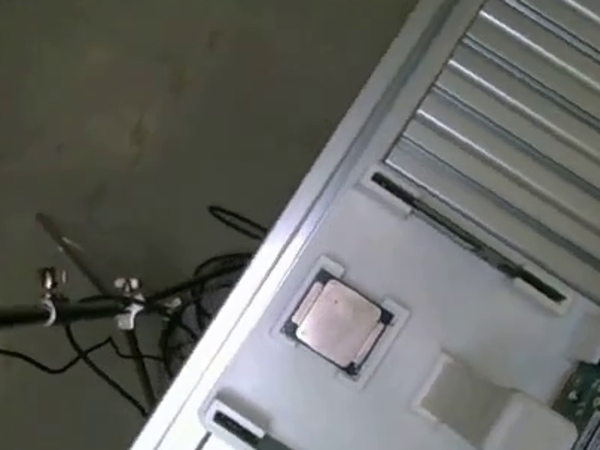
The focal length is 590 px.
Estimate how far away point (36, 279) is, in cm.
123.2
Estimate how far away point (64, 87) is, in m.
1.269
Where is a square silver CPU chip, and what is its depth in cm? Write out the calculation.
Location: (334, 322)
Edge pixels: (301, 300), (374, 346)
Span in pixels = √((374 − 301)² + (346 − 300)²) = 86 px
Physical span ≈ 5.2 cm
Depth = focal length × physical span / span in pixels = 590 × 5.2 / 86 = 35.7 cm
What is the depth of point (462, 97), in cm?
38.3
